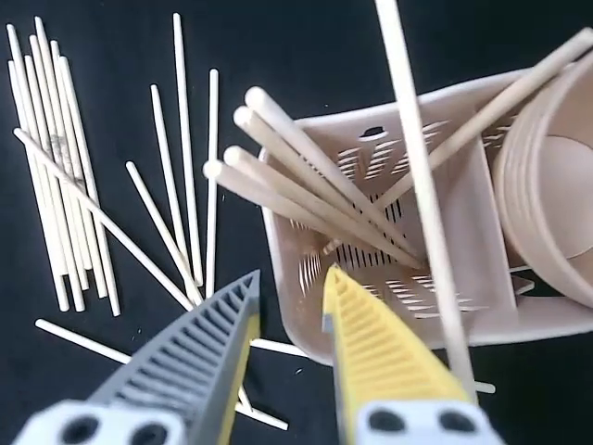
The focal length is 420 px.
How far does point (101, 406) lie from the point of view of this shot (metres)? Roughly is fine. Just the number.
0.07
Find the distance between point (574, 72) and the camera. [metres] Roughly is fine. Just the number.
0.11
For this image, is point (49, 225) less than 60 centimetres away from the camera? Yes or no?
yes
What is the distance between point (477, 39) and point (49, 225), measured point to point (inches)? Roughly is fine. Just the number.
13
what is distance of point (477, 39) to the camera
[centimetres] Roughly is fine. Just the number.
29
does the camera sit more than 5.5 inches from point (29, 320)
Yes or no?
yes
